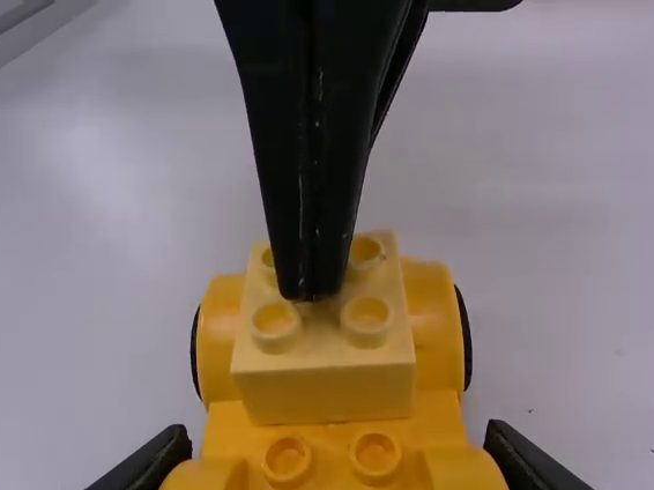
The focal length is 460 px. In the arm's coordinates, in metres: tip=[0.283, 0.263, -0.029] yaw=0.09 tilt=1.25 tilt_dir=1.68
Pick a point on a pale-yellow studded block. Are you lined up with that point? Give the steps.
Pale-yellow studded block: pixel (328, 387)
Going straight down, the gripper lands at: (338, 448)
Offset right in the image ≈ -0.001 m
Offset up in the image ≈ 0.003 m
Image right, in the arm's axes = (cos(yaw), sin(yaw)) = (cos(0.09), sin(0.09)) = (0.996, 0.090)
Image up, in the arm's axes = (-sin(yaw), cos(yaw)) = (-0.090, 0.996)
Move = offset right * image right + offset up * image up = -0.001 * (0.996, 0.090) + 0.003 * (-0.090, 0.996) = (-0.001, 0.003) m
Goal = tip + move = (0.283, 0.263) + (-0.001, 0.003) = (0.282, 0.266) m
Length of the move = sqrt((-0.001)^2 + 0.003^2) = 0.003 m
Lined up (within 0.02 m)? 0.003 < 0.02, so yes
